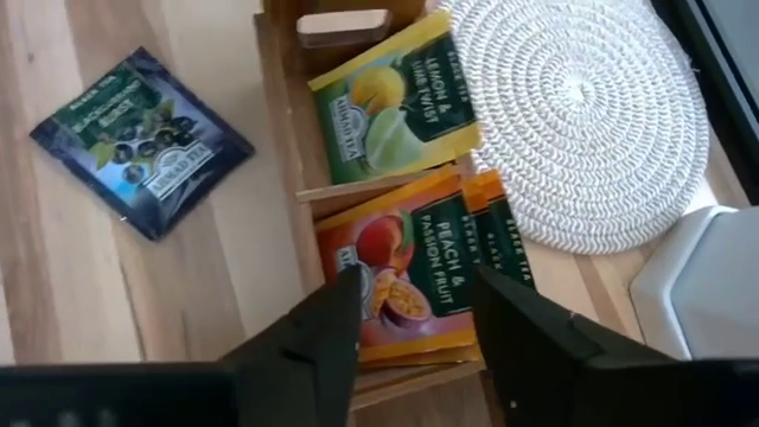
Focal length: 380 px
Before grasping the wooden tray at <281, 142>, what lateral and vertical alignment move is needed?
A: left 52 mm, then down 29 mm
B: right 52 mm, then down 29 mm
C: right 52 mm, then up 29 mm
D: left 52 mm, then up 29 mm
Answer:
D
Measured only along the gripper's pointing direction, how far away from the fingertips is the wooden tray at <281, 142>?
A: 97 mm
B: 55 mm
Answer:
B
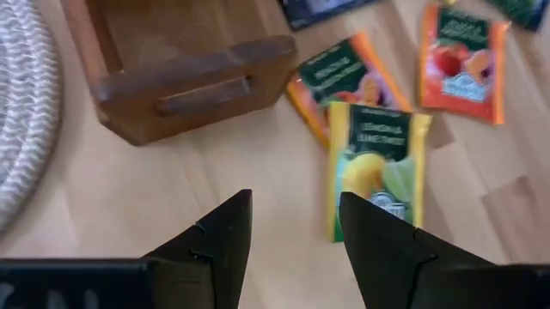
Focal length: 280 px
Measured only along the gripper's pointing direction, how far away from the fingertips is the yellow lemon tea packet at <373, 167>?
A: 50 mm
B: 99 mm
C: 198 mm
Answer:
A
